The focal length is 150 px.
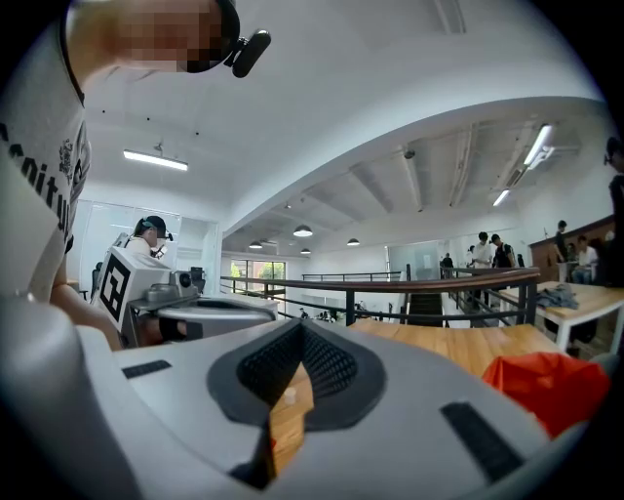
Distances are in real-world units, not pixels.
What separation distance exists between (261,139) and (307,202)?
2.587m

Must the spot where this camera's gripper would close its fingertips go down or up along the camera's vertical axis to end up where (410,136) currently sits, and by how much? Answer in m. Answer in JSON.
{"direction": "up", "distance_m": 0.987}

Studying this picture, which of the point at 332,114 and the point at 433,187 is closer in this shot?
the point at 332,114

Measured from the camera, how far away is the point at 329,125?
1.355 m

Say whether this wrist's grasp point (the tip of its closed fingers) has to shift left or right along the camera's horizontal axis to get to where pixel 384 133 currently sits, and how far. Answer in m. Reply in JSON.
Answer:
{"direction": "right", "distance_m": 0.661}

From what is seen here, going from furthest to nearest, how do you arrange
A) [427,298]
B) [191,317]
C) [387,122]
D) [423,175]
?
[427,298] → [423,175] → [387,122] → [191,317]

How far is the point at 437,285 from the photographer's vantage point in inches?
27.06

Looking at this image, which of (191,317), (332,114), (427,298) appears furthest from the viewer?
(427,298)

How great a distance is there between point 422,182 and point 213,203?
5.756 meters

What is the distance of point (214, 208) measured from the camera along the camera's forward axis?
3.177 m

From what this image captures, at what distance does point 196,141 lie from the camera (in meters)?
2.015

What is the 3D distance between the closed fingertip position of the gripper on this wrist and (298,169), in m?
1.805

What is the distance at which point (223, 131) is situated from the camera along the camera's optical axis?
194.6 centimetres

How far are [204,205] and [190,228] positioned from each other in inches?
32.95

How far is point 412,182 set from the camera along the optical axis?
3.324 meters

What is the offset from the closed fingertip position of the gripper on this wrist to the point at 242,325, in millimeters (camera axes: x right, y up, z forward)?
(-44, -11, 2)

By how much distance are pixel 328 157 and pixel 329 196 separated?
10.568ft

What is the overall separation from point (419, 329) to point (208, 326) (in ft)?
3.018

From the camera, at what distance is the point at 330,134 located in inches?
52.50

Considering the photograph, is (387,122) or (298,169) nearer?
(387,122)

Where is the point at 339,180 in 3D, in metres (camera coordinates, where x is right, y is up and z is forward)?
(0.958, 1.827, 3.667)

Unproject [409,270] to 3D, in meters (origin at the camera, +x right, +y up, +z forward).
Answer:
(4.017, -0.814, 4.841)

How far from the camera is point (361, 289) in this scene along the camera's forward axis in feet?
3.426

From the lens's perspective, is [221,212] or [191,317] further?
[221,212]

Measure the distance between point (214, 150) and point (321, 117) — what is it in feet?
7.286

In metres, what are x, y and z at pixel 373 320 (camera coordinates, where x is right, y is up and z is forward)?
(0.448, -0.463, 0.836)

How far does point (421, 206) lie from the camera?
4.570 metres
